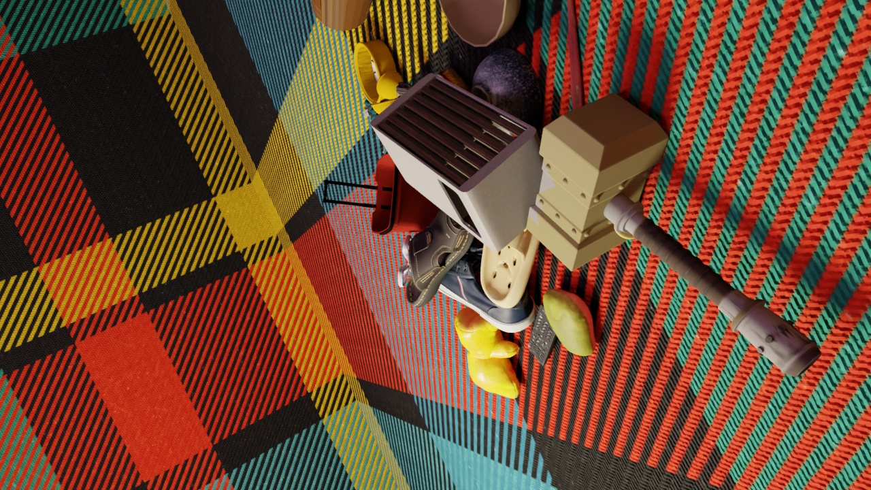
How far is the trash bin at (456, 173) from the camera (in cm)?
82.0
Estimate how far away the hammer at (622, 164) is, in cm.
64.9
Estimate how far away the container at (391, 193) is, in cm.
110.5
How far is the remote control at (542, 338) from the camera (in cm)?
104.6
